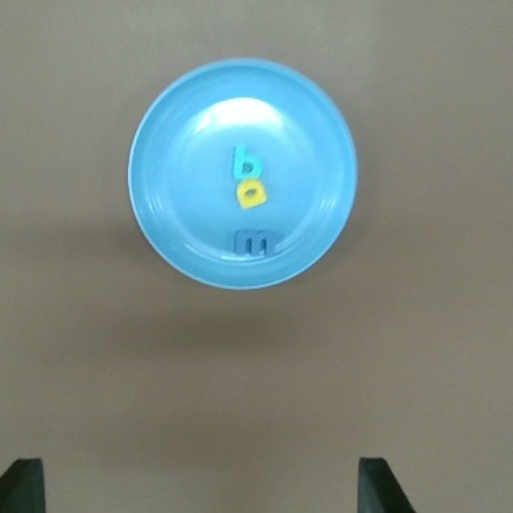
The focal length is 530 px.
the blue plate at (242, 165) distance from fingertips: 34 centimeters
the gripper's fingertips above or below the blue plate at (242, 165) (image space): below
